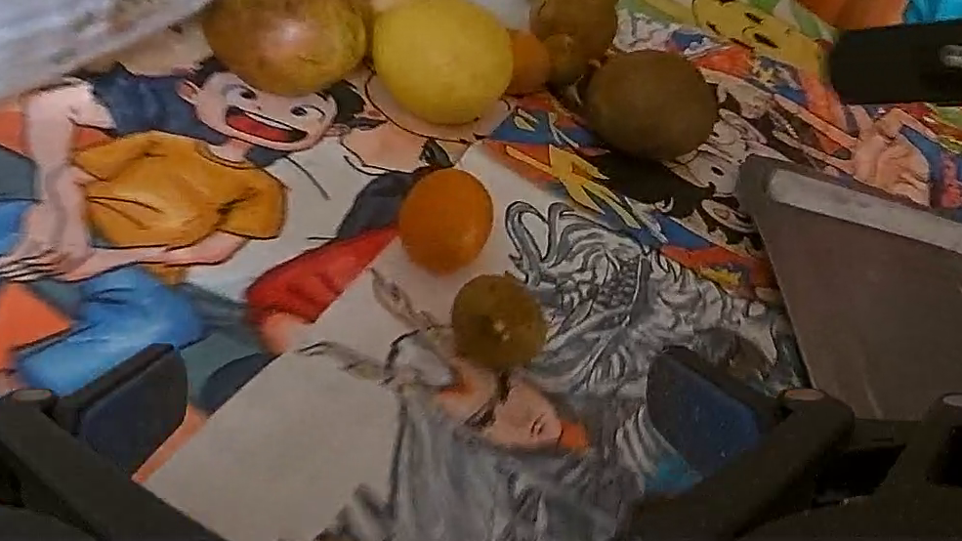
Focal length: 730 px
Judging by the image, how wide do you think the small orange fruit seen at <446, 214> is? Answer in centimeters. 2.9 cm
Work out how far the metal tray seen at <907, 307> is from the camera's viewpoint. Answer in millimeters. 288 mm
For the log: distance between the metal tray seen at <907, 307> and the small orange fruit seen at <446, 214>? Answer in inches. 9.5 in
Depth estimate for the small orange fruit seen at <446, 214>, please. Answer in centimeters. 22.9 cm
